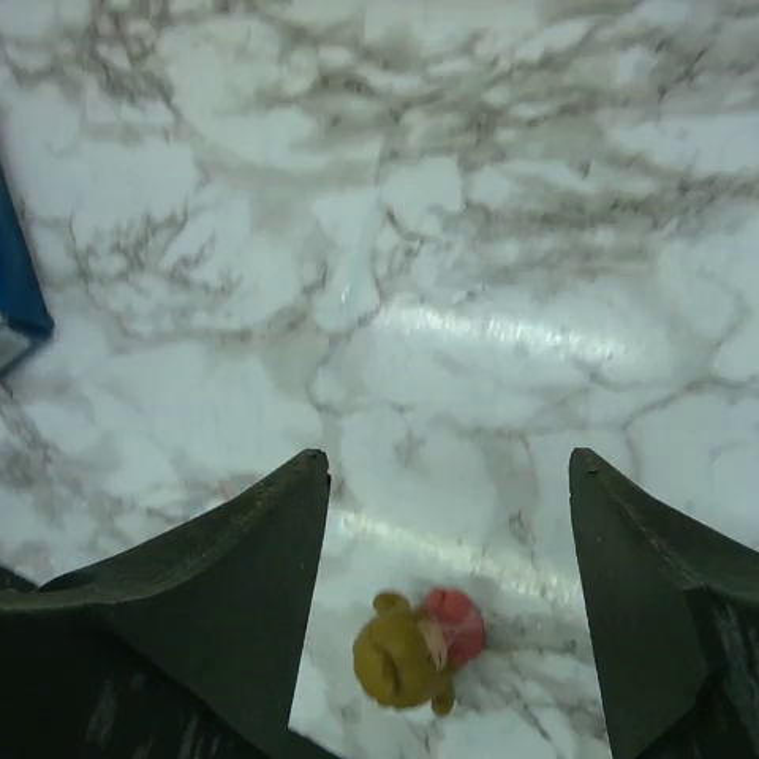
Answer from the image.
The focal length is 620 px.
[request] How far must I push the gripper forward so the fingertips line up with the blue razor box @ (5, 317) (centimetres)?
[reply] 17 centimetres
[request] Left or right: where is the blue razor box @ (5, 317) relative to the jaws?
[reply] left
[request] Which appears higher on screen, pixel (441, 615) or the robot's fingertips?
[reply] the robot's fingertips
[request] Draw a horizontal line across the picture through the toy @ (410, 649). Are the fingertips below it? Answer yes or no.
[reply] no
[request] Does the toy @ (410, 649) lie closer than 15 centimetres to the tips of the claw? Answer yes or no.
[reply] yes
